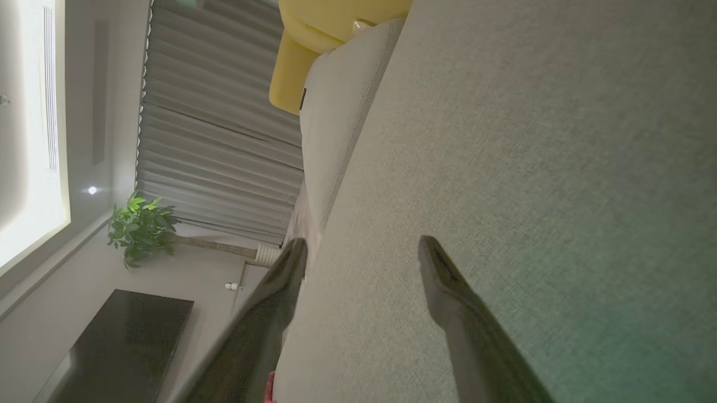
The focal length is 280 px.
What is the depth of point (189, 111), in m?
3.416
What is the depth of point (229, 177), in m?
3.892
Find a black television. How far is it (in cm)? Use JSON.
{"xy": [124, 341], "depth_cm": 225.5}
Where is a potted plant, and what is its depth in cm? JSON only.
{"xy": [140, 226], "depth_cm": 303.0}
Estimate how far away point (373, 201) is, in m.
0.275
